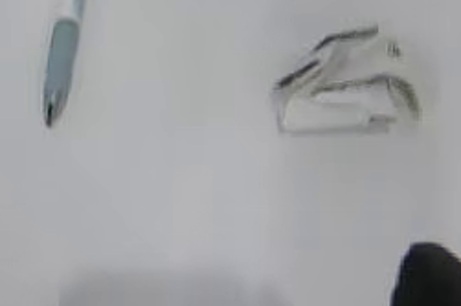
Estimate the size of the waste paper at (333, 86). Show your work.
True size ≈ 5.7 cm
Endpoints: (274, 98), (407, 72)
Size in the image = sqrt((407 - 274)^2 + (98 - 72)^2) = 136 px
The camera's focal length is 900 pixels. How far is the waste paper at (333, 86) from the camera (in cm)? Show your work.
Depth = focal length * true size / size in the image = 900 * 5.7 / 136 = 37.7 cm
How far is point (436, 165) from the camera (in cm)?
37.0
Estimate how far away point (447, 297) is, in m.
0.101
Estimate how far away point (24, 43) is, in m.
0.411
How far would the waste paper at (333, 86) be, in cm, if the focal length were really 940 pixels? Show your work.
Depth = focal length * true size / size in the image = 940 * 5.7 / 136 = 39.4 cm
